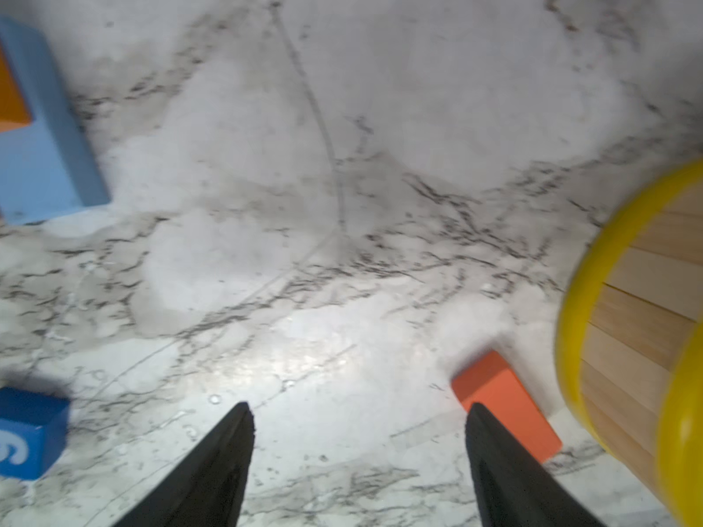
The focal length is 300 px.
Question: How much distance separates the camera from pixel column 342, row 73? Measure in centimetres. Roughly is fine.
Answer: 12 centimetres

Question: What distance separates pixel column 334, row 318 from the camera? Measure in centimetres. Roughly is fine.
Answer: 14 centimetres

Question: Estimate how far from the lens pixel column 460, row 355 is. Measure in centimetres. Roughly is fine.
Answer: 15 centimetres

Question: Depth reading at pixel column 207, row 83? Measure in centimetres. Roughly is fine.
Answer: 12 centimetres

